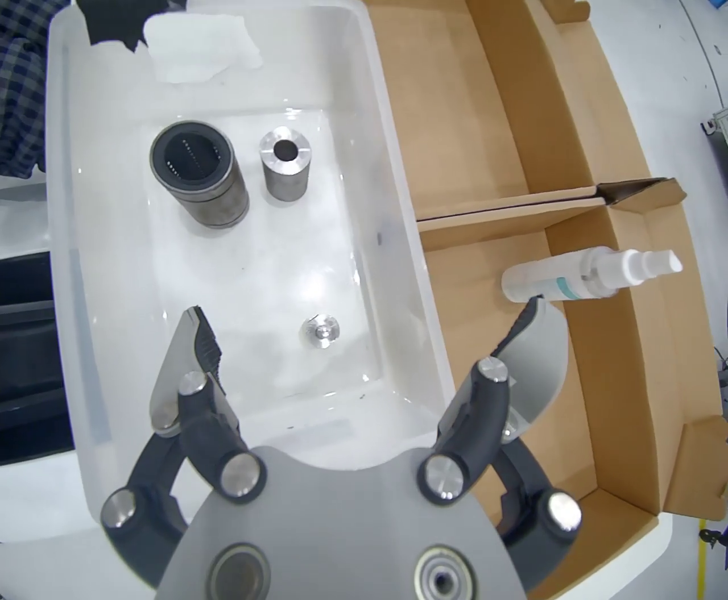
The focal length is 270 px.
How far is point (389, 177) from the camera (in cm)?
17.5
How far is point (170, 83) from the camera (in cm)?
20.2
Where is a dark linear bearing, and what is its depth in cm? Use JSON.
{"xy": [199, 170], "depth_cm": 20.6}
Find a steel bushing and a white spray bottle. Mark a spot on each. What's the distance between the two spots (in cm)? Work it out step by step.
Steel bushing: pixel (284, 166), depth ≈ 20.1 cm
White spray bottle: pixel (586, 276), depth ≈ 19.5 cm
Offset in the image plane ≈ 24.3 cm
Depth offset = 20.1 - 19.5 = 0.6 cm
Total distance = sqrt(offset in the image plane^2 + depth offset^2) = sqrt(24.3^2 + 0.6^2) = 24.3 cm
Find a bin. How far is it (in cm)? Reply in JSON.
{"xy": [397, 228], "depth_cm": 17.9}
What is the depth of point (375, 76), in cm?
17.2
